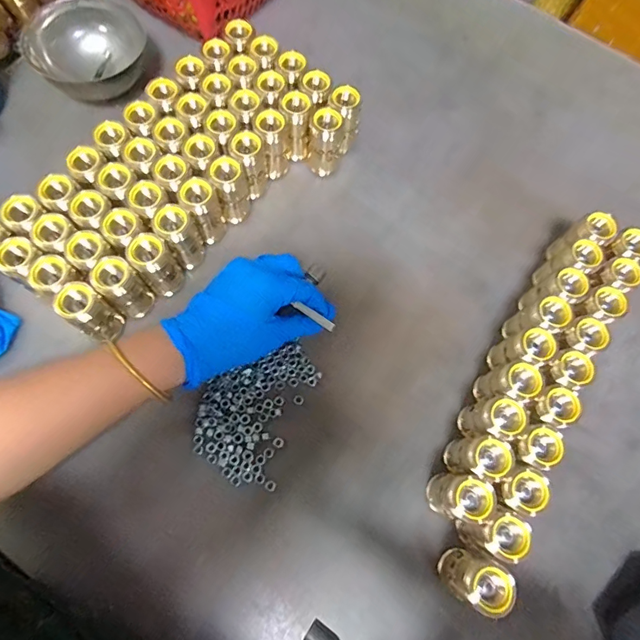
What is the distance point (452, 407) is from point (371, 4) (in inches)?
18.52

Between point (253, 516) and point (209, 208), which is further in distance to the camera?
point (209, 208)

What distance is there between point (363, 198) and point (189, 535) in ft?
1.103

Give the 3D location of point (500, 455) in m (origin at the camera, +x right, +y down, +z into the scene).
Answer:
(0.131, 0.098, 0.315)

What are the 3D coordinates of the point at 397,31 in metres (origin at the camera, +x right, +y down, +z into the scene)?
(0.091, -0.337, 0.507)

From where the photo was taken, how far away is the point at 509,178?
449 mm

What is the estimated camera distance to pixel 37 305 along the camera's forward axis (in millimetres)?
373

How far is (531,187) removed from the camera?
0.444 m

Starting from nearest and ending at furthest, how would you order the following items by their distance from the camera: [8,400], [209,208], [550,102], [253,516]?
[8,400] → [253,516] → [209,208] → [550,102]

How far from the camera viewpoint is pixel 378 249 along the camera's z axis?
1.372 ft

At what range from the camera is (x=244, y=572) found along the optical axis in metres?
0.331

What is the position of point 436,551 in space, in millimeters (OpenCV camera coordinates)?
(92, 181, 340)

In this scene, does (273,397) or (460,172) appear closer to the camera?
(273,397)

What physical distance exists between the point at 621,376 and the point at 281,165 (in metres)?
0.368

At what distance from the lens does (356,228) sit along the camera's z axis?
1.387 ft

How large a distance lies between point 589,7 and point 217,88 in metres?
1.076

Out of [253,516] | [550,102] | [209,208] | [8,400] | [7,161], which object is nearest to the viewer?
[8,400]

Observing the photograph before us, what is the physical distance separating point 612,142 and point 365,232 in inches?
11.09

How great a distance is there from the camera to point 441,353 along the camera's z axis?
15.42 inches

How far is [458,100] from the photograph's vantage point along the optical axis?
48.0cm

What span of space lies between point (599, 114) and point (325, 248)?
345 mm

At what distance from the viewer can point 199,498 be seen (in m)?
0.333

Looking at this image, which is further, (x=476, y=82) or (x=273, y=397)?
(x=476, y=82)
